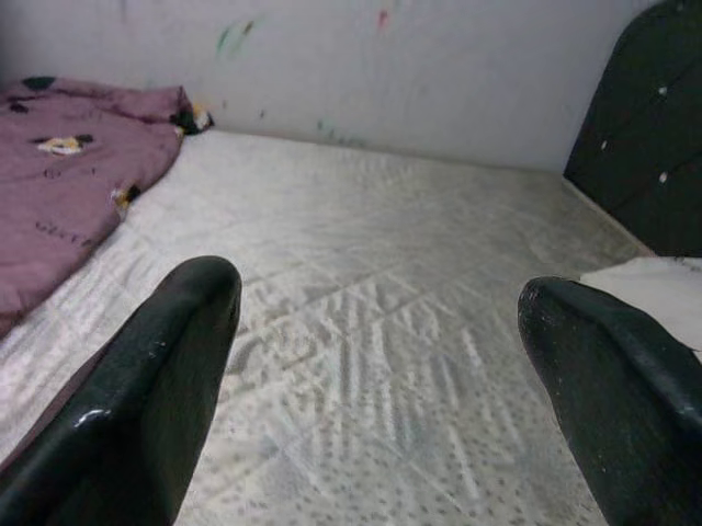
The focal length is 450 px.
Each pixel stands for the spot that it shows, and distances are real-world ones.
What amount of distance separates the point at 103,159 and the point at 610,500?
1.17m

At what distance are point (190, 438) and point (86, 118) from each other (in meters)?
1.39

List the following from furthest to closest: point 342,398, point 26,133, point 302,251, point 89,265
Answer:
1. point 26,133
2. point 302,251
3. point 89,265
4. point 342,398

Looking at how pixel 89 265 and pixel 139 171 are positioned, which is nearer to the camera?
pixel 89 265

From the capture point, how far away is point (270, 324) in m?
0.68

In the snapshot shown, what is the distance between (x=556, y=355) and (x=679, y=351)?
24 mm

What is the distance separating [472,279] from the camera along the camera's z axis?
2.869 feet

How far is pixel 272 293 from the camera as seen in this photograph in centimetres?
74.6

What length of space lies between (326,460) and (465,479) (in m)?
0.16

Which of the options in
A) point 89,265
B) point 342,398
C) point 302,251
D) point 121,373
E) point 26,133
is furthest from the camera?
point 26,133

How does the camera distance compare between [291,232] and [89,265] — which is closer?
[89,265]

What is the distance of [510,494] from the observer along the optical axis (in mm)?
499

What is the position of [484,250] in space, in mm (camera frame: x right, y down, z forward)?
(286, -25, 986)

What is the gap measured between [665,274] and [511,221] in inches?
16.12

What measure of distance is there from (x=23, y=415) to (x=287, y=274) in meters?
0.42

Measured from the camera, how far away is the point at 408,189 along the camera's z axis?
1.23m

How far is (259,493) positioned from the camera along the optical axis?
1.510 feet

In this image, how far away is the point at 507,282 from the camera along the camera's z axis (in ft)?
2.91

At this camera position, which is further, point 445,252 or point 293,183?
point 293,183

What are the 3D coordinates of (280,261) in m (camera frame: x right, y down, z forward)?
(-0.137, -0.001, 0.830)

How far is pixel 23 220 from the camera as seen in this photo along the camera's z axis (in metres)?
0.78

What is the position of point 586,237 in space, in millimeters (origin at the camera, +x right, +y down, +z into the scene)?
(588, -62, 1130)

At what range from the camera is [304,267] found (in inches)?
32.44
